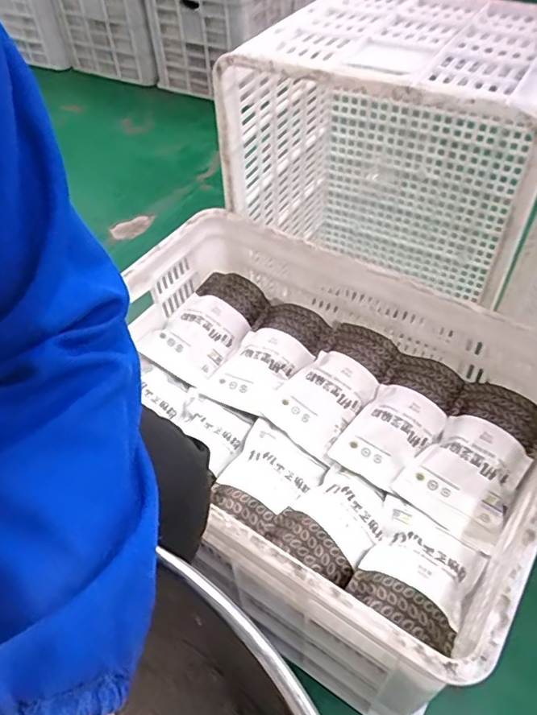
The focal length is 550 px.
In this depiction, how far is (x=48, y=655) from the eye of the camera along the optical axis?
0.243 m

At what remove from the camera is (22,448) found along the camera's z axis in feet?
0.948

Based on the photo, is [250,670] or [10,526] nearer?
[10,526]

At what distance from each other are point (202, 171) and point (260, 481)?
132.9 centimetres

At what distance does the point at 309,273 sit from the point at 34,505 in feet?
2.138

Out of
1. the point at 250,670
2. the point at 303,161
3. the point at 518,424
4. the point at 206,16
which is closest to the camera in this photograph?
the point at 250,670

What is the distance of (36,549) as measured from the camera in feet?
0.906

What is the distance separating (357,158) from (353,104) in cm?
13.4

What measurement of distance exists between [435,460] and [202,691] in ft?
1.320

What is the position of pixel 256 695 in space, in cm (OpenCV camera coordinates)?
(-0.9, 26.1, 42.2)

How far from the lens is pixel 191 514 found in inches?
16.88

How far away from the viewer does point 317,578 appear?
495 mm

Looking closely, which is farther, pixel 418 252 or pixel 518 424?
pixel 418 252

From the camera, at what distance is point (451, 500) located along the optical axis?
694mm

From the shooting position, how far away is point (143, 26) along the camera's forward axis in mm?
1901

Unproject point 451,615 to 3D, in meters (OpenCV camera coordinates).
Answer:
(0.195, 0.276, 0.584)

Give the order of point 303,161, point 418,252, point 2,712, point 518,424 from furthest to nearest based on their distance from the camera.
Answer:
point 418,252 → point 303,161 → point 518,424 → point 2,712

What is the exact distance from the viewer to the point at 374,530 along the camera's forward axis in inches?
26.01

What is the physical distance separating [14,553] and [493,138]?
1008mm

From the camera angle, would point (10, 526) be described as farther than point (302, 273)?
No

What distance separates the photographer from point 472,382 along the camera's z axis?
2.631 ft

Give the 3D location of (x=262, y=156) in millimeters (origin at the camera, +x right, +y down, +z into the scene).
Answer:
(-10, -325, 884)

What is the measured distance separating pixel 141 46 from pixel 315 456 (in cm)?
181.9
